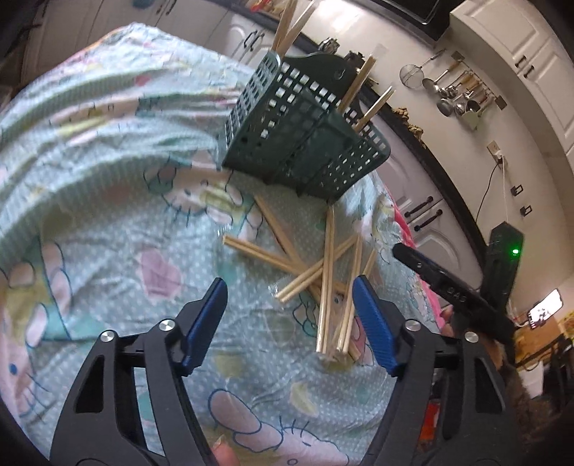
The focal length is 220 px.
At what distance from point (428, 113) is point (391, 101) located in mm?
233

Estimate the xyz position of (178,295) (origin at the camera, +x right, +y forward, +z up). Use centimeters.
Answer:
(-6.8, 12.2, -4.2)

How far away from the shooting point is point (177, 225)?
5.84 inches

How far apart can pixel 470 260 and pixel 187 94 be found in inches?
36.91

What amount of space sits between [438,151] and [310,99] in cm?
122.0

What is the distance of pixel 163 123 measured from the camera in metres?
0.191

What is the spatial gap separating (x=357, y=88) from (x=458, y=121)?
1.164 metres

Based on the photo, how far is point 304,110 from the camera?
17.7 cm

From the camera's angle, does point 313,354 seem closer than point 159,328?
No

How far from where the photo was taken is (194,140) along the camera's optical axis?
0.682 ft

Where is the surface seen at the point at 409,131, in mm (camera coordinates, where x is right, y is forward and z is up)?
(417, 618, 329)

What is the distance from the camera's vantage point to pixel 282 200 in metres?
0.245

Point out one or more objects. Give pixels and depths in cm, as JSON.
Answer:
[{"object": "dark green perforated caddy", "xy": [305, 143], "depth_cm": 21.2}, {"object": "light blue cartoon cloth", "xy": [108, 179], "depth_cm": 11.8}]

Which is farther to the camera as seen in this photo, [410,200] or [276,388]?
[410,200]

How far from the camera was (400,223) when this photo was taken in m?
0.493

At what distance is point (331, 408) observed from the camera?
0.438ft

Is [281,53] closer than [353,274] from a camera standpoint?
Yes

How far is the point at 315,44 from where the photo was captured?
100.2cm
